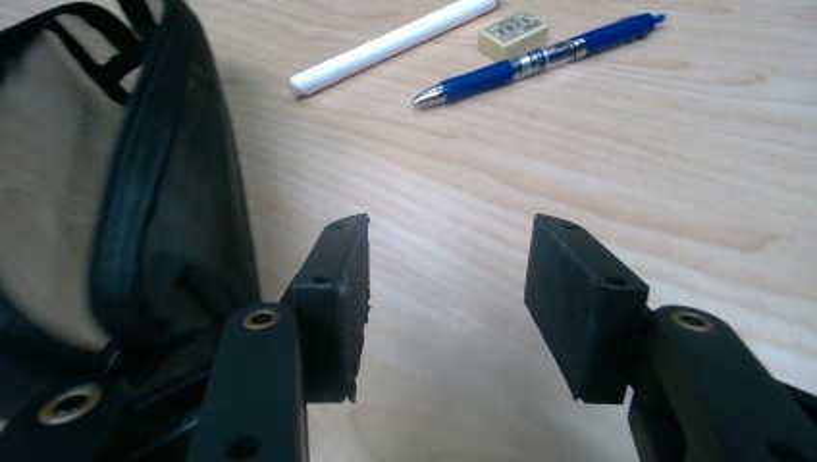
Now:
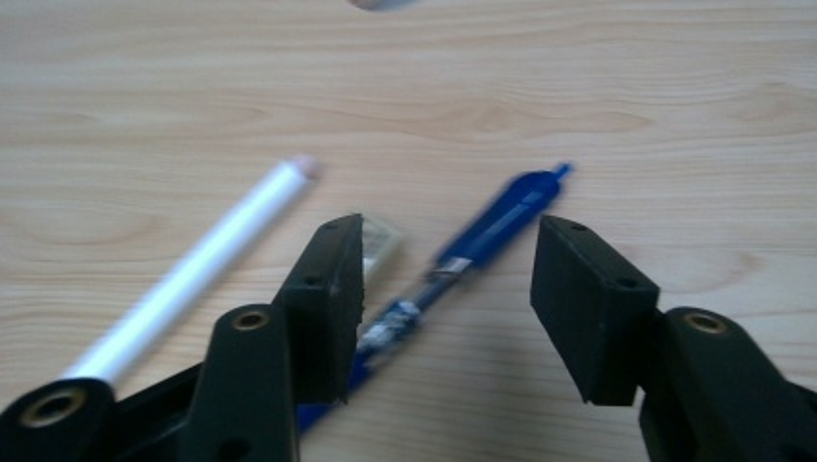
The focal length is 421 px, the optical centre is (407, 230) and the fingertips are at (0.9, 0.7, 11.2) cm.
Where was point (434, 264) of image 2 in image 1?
[565, 40]
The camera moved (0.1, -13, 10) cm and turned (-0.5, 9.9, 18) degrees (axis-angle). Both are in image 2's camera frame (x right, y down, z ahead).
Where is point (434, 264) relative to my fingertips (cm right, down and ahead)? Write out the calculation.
Match in image 1: (565, 40)
Lens distortion: small
With the camera's turn undone = (565, 40) rotated by (0.5, -9.9, -18) degrees = (424, 15)
Parallax in y = 15 − 264 = -249 px
Pixels from centre = 15 − 230 = -215 px
Depth = (focal length × move down − pixels from centre × move ahead) ÷ parallax = (421 × (-13) − (-215) × 10) ÷ (-249) = (-5473 − (-2150)) ÷ (-249) = -3323 ÷ (-249) = 13.3 cm
Right of the camera = (x − centre x) × depth ÷ focal length = (434 − 407) × 13.3 ÷ 421 = 0.9 cm
Down from the camera = (y − centre y) × depth ÷ focal length = (264 − 230) × 13.3 ÷ 421 = 1.1 cm
Offset = (right, down, depth) − fingertips = (0.9, 1.1, 13.3) − (0.9, 0.7, 11.2) = (0.0, 0.4, 2.1) cm
Is that point where the fingertips would close? no
